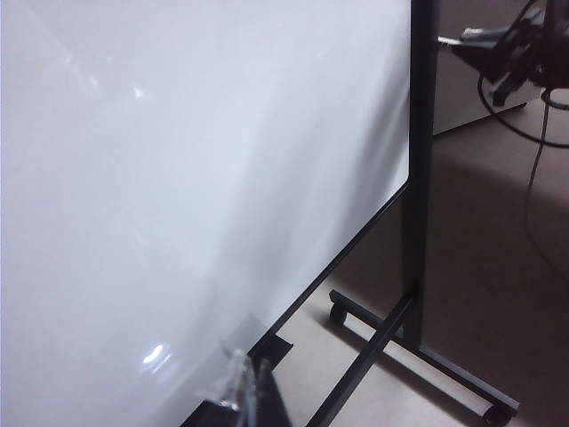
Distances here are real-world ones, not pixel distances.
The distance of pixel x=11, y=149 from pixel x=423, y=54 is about 441 mm.
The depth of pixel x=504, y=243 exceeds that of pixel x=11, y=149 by 1146 mm.
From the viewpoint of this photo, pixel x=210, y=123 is 305 mm away.
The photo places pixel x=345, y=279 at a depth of 1301 mm.
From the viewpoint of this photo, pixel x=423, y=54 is 489 mm away.
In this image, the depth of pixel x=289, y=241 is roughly 448 mm.
